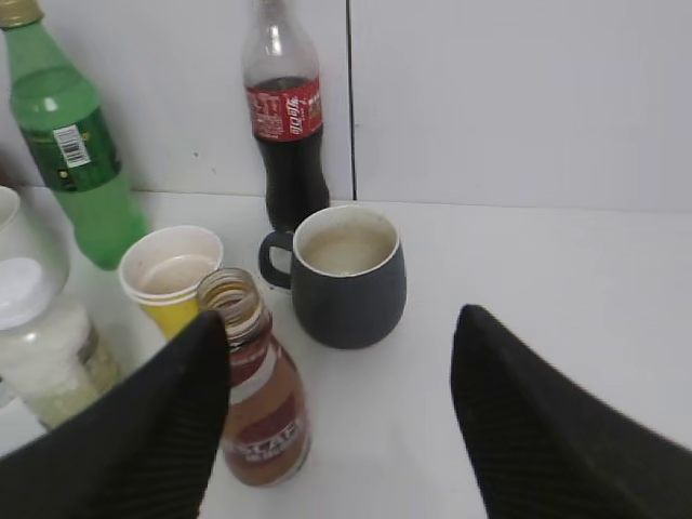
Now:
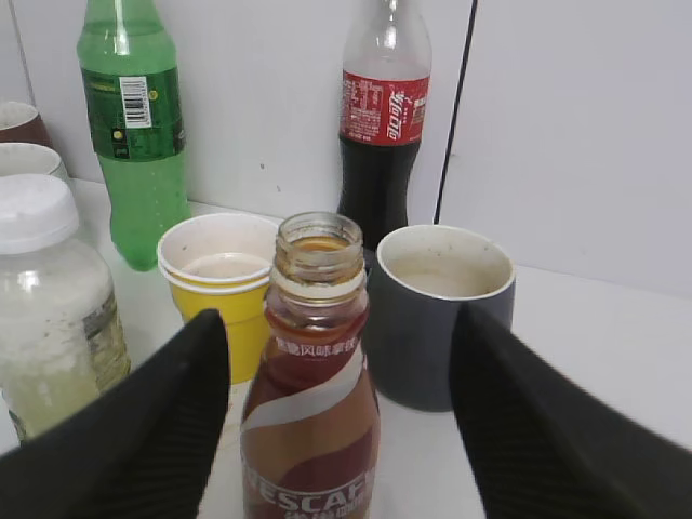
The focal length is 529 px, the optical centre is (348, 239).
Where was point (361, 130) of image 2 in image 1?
[269, 131]
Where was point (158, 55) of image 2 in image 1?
[82, 102]
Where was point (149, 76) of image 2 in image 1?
[78, 122]
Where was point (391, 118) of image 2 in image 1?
[291, 118]
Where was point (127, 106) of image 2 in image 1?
[65, 151]
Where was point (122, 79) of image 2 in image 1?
[56, 131]
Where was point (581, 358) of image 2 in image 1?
[472, 283]
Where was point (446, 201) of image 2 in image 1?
[358, 161]
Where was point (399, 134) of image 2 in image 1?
[301, 129]
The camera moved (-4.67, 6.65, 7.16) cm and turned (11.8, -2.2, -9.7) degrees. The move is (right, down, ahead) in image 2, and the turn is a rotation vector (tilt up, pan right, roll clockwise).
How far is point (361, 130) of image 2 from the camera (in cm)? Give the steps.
In image 1: (269, 131)
Lens distortion: small
Without the rotation = (269, 131) rotated by (-11.8, 2.2, 9.7) degrees = (301, 231)
Disparity in y = 231 − 130 = 101 px
Pixels from centre = 231 − 239 = -8 px
Depth = (focal length × move down − pixels from centre × move ahead) / disparity = (529 × 6.65 − (-8) × 7.16) / 101 = (3517.85 − (-57.28)) / 101 = 3575.13 / 101 = 35.4 cm
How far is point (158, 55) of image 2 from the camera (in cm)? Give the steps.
In image 1: (82, 102)
Lens distortion: small
Without the rotation = (82, 102) rotated by (-11.8, 2.2, 9.7) degrees = (133, 176)
Disparity in y = 176 − 55 = 121 px
Pixels from centre = 176 − 239 = -63 px
Depth = (focal length × move down − pixels from centre × move ahead) / disparity = (529 × 6.65 − (-63) × 7.16) / 121 = (3517.85 − (-451.08)) / 121 = 3968.93 / 121 = 32.8 cm
